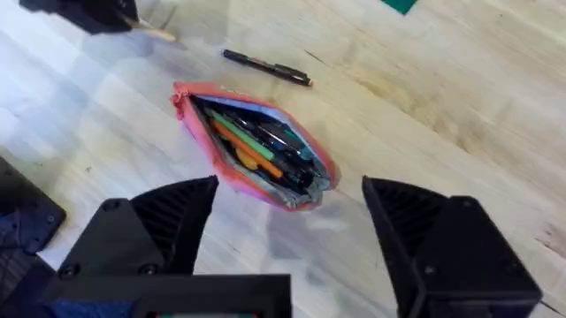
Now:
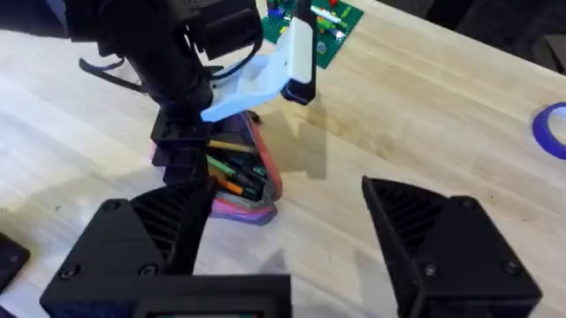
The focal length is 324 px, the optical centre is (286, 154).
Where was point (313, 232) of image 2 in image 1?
[360, 231]
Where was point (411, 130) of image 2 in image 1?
[512, 113]
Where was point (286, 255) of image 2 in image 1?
[325, 253]
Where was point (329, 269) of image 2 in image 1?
[373, 276]
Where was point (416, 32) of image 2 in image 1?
out of view
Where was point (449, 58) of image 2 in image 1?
out of view
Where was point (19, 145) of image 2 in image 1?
[47, 94]
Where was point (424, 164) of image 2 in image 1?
[520, 163]
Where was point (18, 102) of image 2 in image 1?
[42, 41]
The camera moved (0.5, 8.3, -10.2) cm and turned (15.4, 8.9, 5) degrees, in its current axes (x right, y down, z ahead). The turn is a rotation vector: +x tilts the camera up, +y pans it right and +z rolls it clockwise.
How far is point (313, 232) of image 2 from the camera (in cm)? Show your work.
In image 1: (360, 231)
Lens distortion: small
Without the rotation = (360, 231) rotated by (-15.4, -8.9, -5) degrees = (324, 323)
Parallax in y = 323 − 232 = 91 px
Pixels from centre = 323 − 154 = 169 px
Depth = (focal length × move down − pixels from centre × move ahead) / parallax = (324 × 8.3 − 169 × (-10.2)) / 91 = (2689.2 − (-1723.8)) / 91 = 4413 / 91 = 48.5 cm
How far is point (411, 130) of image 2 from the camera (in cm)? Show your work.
In image 1: (512, 113)
Lens distortion: small
Without the rotation = (512, 113) rotated by (-15.4, -8.9, -5) degrees = (443, 185)
Parallax in y = 185 − 130 = 55 px
Pixels from centre = 185 − 154 = 31 px
Depth = (focal length × move down − pixels from centre × move ahead) / parallax = (324 × 8.3 − 31 × (-10.2)) / 55 = (2689.2 − (-316.2)) / 55 = 3005.4 / 55 = 54.6 cm
